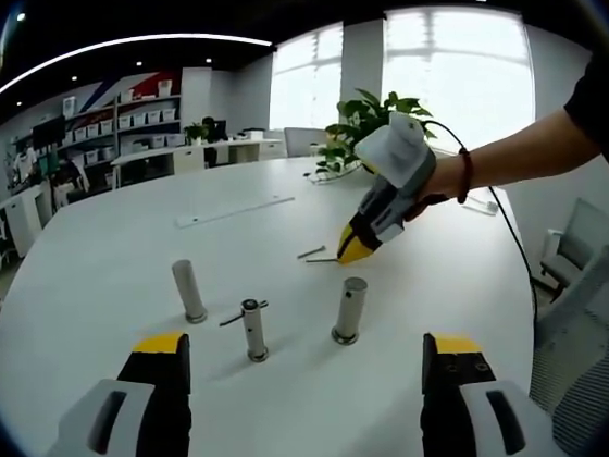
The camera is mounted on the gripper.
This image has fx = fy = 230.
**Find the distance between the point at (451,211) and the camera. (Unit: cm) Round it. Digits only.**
59

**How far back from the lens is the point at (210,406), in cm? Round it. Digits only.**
12

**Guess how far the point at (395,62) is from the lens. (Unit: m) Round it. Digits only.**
2.06

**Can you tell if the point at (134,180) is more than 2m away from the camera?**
Yes.

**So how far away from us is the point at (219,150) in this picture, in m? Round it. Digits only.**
3.88

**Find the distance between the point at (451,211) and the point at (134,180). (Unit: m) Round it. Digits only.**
4.16

